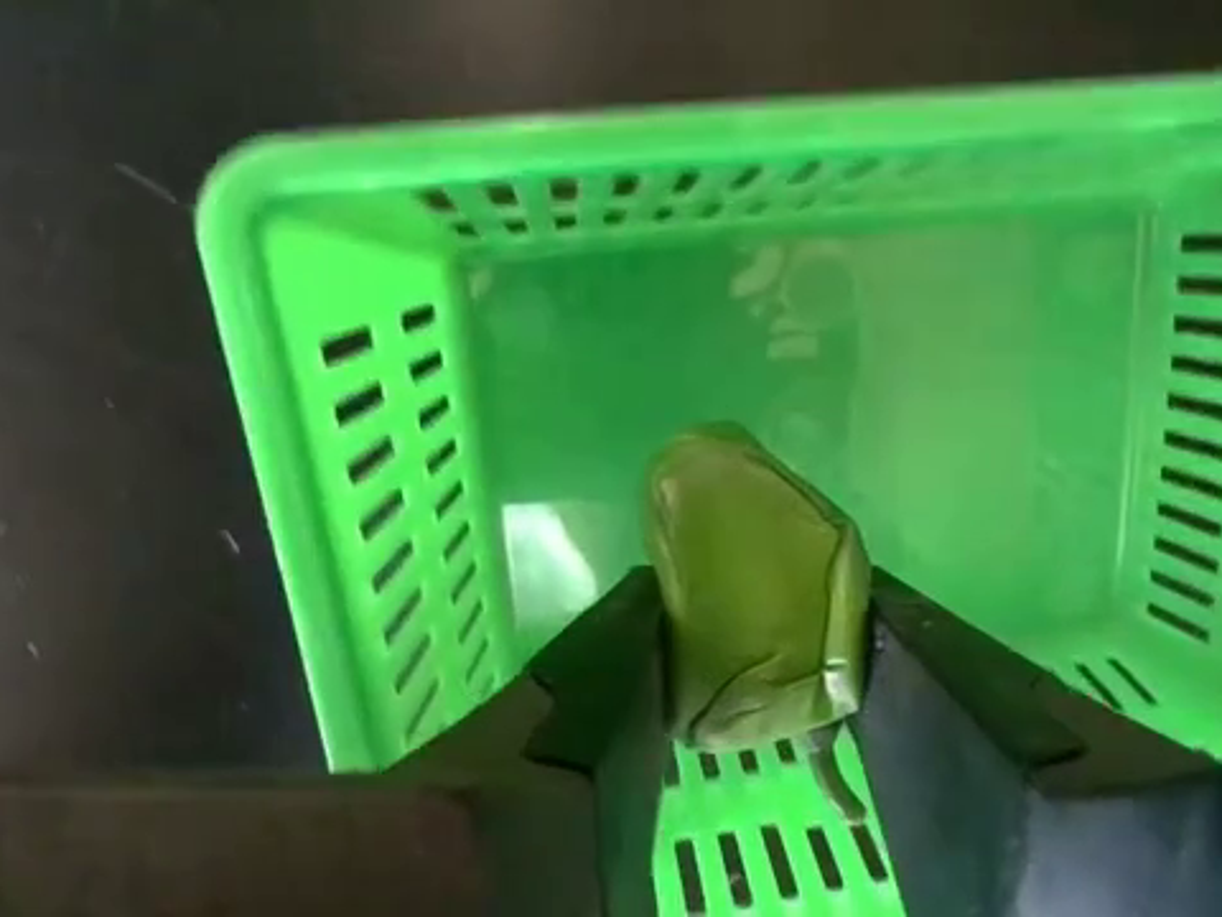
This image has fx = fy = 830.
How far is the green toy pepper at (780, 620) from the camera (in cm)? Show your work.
True size ≈ 2.2 cm
Opposite edges: (668, 618), (864, 623)
Size in the image = √((864 − 668)² + (623 − 618)²) = 196 px
Distance = focal length × true size / size in the image = 830 × 2.2 / 196 = 9.3 cm
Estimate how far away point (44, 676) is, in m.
0.141
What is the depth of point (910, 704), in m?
0.080
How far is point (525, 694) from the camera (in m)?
0.068
